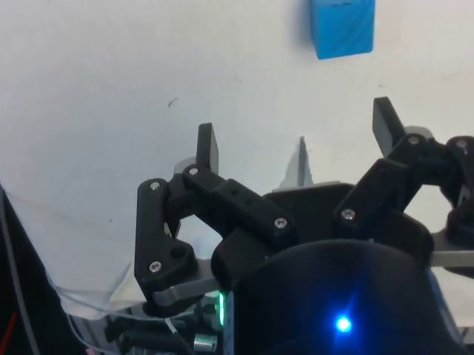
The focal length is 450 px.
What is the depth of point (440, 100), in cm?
49.8
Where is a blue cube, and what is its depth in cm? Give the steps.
Pixel: (343, 24)
Edge pixels: (312, 29), (373, 29)
Size in the image = 373 − 312 = 61 px
Physical size ≈ 5.3 cm
Distance = focal length × physical size ÷ size in the image = 450 × 5.3 ÷ 61 = 39.1 cm
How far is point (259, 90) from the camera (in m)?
0.489
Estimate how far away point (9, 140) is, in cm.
53.5
